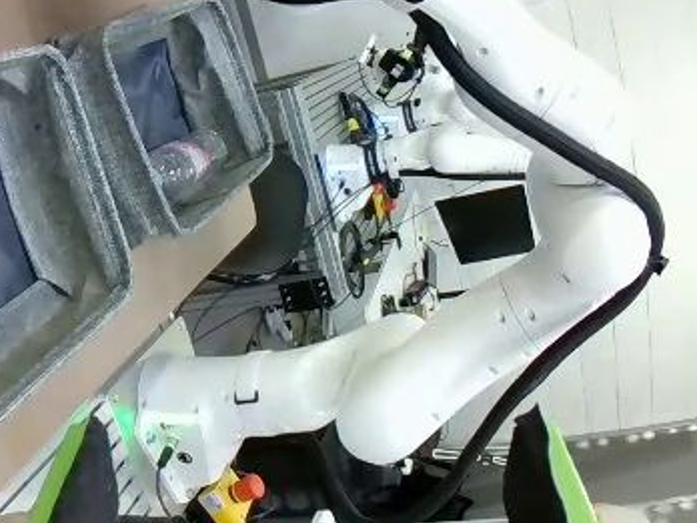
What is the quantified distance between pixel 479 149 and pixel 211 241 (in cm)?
115.8

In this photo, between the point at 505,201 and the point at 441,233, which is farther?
the point at 441,233

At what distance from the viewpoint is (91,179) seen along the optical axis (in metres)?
0.571

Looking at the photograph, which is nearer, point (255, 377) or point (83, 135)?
point (83, 135)

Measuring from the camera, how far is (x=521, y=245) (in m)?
3.074

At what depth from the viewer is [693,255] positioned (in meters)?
3.434

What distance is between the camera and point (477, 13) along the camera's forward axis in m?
0.595

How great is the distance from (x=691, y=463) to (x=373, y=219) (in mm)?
2451

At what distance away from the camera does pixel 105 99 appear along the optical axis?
62.6cm

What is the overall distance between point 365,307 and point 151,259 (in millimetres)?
1377

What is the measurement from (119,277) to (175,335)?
47.5cm

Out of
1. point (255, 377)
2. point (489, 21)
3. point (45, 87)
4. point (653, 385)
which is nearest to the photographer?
point (45, 87)

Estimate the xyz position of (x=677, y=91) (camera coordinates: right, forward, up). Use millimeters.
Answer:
(1589, 3177, 794)

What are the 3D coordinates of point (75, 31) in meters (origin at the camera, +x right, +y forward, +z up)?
(-0.276, 0.680, 0.236)

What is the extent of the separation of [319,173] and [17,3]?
4.432ft

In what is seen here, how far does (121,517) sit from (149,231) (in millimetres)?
395

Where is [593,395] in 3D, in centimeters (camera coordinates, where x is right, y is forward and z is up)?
(136.5, 383.4, -73.8)

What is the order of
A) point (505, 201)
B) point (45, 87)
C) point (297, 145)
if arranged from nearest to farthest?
1. point (45, 87)
2. point (297, 145)
3. point (505, 201)

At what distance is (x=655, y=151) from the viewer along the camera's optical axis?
10.849 feet

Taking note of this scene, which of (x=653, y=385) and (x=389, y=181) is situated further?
(x=653, y=385)

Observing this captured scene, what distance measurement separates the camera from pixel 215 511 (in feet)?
3.347

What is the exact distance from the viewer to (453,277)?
11.034 feet

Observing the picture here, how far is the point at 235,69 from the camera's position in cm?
87.8
